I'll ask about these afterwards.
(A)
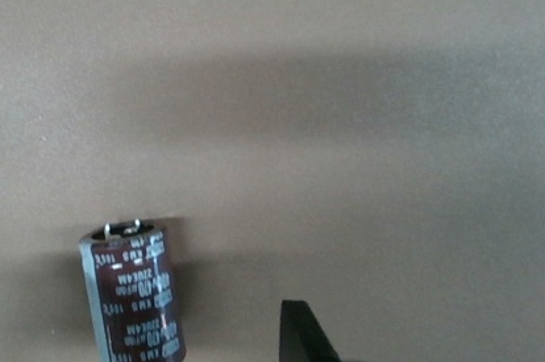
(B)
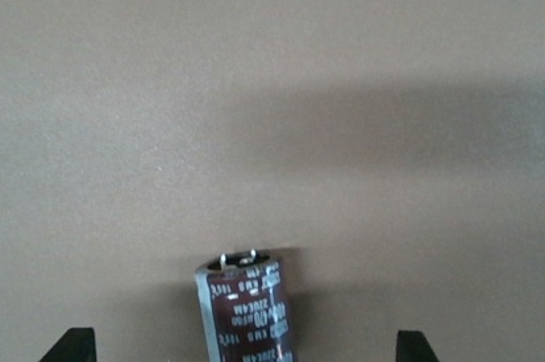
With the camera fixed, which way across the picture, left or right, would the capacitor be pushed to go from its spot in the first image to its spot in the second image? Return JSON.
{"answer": "right"}
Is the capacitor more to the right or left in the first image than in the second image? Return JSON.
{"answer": "left"}
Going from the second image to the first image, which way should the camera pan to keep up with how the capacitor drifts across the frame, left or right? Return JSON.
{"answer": "left"}
